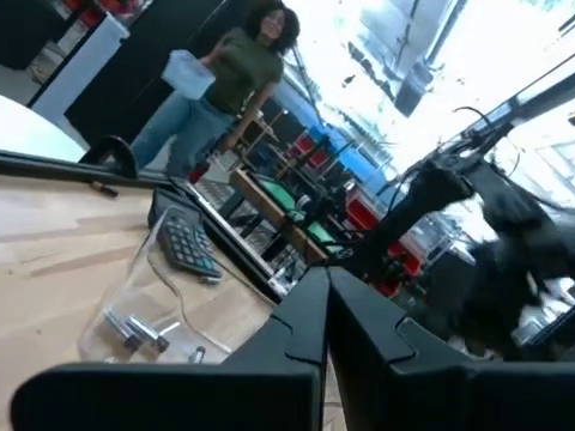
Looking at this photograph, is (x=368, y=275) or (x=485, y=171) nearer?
(x=485, y=171)

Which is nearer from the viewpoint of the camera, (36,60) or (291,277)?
(291,277)

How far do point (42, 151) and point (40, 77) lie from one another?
3229mm

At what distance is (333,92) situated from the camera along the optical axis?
16.645 ft

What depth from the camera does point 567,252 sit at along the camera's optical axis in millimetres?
355

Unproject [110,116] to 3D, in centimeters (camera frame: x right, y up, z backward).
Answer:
(-135.7, 75.9, -299.8)

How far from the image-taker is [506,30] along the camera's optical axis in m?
3.37

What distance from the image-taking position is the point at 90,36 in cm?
223.6

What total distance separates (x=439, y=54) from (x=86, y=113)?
3.72m

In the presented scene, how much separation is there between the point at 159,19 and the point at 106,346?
10.168ft

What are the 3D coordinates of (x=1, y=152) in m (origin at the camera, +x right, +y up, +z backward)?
(-0.321, 0.071, -0.438)

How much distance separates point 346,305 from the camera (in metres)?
0.08

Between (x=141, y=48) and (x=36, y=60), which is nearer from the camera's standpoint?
(x=141, y=48)

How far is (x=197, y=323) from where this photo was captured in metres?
0.50

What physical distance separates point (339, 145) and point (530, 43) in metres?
2.27

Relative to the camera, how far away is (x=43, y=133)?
1088 mm

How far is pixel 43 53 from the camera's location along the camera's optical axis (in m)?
3.64
